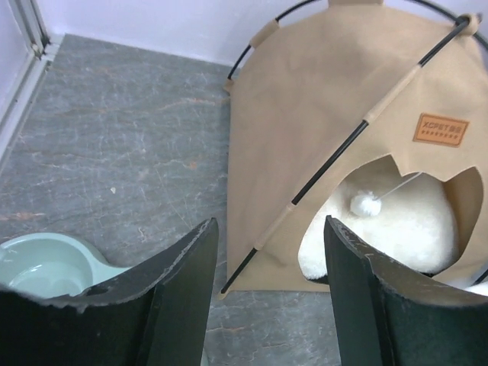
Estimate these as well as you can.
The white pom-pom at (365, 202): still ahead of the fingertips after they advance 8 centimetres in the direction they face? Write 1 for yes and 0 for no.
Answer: 1
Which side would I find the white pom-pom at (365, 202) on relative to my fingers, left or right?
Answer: I'd say right.
